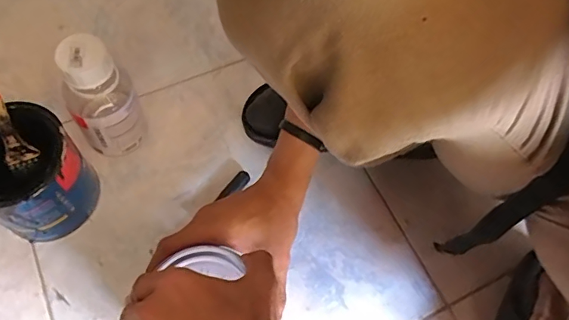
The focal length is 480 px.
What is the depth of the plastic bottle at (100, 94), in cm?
53.4
